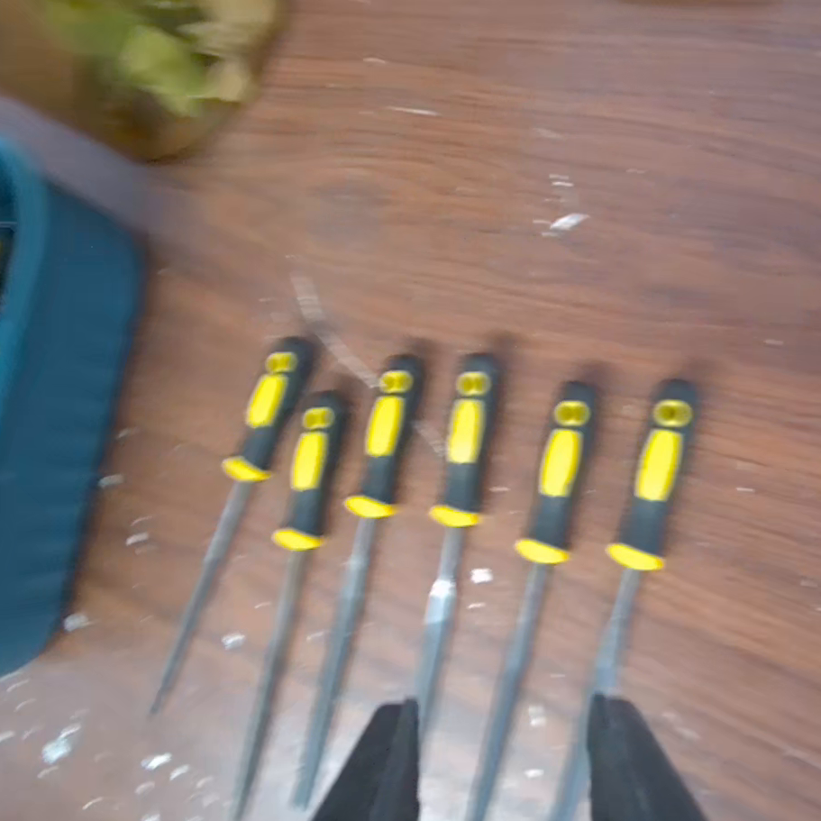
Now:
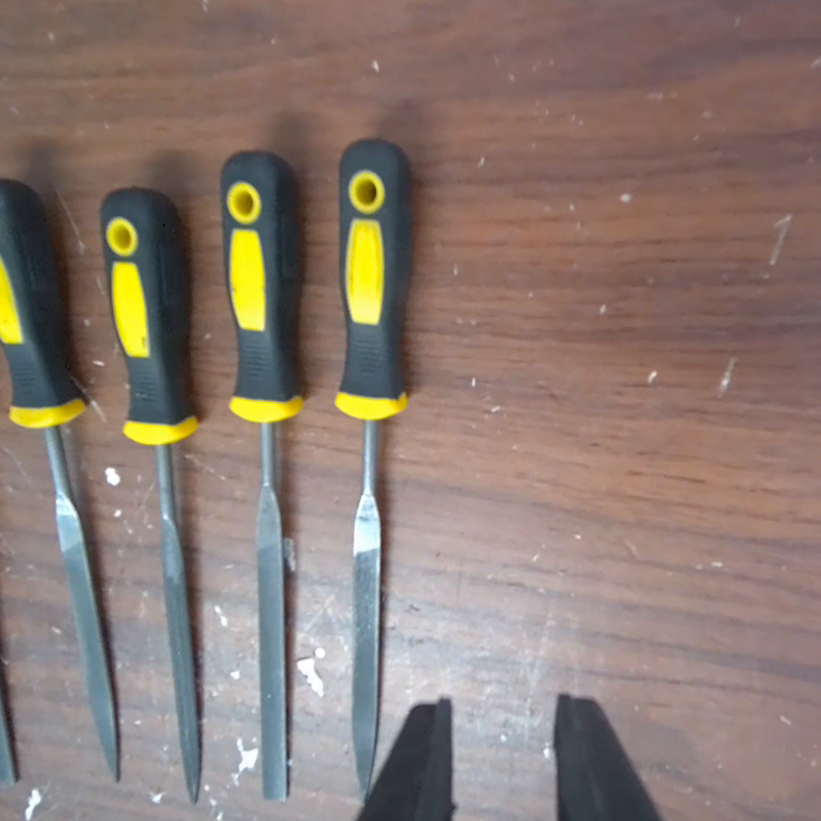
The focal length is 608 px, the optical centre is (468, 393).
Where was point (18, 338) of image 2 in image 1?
[466, 459]
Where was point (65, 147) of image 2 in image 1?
[523, 341]
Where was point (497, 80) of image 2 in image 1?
out of view
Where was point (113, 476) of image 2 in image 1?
[481, 575]
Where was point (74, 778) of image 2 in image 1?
out of view
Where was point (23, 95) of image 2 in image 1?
[502, 302]
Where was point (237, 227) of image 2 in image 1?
[661, 424]
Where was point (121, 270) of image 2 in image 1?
[563, 431]
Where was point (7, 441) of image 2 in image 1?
[406, 525]
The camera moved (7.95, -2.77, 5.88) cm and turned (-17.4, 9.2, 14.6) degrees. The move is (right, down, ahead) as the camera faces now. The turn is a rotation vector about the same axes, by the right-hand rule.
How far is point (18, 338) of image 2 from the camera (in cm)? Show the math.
Match in image 1: (466, 459)
Lens distortion: small
With the camera's turn undone = (466, 459) rotated by (17.4, -9.2, -14.6) degrees = (360, 285)
Shift in x = 360 − 18 = 342 px
Pixels from centre = 360 − 468 = -108 px
Depth = (focal length × move right − pixels from centre × move ahead) / shift = (608 × 7.95 − (-108) × 5.88) / 342 = (4833.6 − (-635.04)) / 342 = 5468.64 / 342 = 16.0 cm
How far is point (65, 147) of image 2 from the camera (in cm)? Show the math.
Match in image 1: (523, 341)
Lens distortion: small, but non-square pixels can throw off triangulation
Depth by eye ≈ 16.6 cm
